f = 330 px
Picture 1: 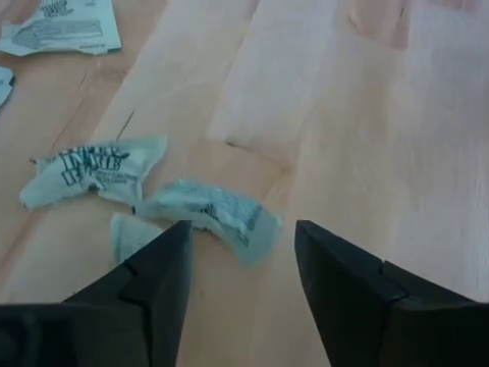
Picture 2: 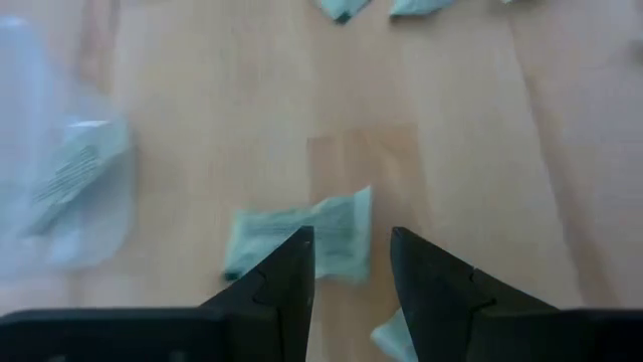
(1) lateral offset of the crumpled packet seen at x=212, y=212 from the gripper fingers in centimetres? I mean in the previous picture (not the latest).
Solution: Left by 1.3 cm
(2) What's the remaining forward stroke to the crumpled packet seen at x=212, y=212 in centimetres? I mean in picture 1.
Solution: 1.3 cm
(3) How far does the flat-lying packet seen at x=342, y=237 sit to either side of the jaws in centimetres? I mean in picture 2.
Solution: Left by 0.4 cm
